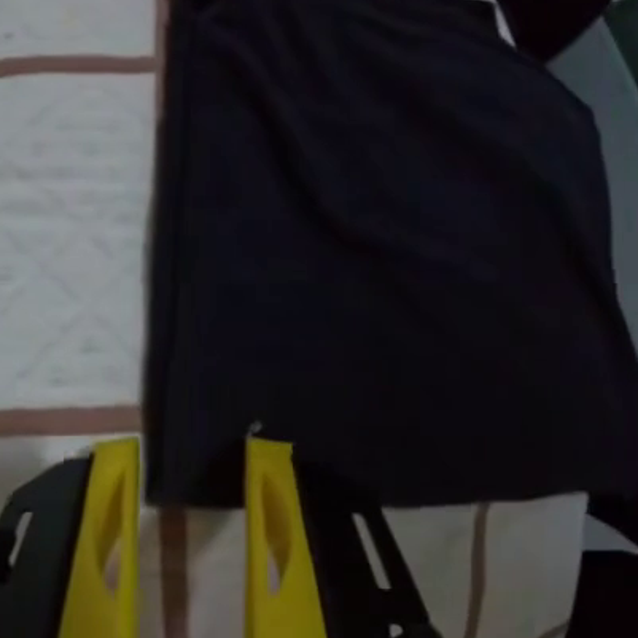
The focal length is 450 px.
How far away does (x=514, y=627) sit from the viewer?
0.254 m

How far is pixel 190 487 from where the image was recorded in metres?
0.165

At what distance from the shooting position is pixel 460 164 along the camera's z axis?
0.827 feet

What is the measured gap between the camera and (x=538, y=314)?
259mm

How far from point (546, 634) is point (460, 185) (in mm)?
310

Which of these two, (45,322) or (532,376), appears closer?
(45,322)

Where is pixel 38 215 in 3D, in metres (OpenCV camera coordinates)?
(-0.113, -0.051, 0.166)

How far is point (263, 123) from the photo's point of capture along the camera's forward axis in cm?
20.9

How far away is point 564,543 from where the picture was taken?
0.289 metres

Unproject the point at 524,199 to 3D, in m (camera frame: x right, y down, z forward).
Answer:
(0.126, -0.076, 0.269)

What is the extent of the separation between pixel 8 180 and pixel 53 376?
9.2 cm

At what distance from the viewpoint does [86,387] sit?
161mm

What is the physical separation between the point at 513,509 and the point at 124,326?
0.819 feet

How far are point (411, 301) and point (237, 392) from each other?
94 mm

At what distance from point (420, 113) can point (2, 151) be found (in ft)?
0.695

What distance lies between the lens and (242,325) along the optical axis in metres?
0.185

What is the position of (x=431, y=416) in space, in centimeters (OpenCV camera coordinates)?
(5.5, 4.3, 21.3)

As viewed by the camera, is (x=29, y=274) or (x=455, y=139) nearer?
(x=29, y=274)

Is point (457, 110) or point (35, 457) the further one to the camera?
point (457, 110)

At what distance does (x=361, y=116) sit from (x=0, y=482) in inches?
9.59

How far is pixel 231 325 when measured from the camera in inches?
7.21
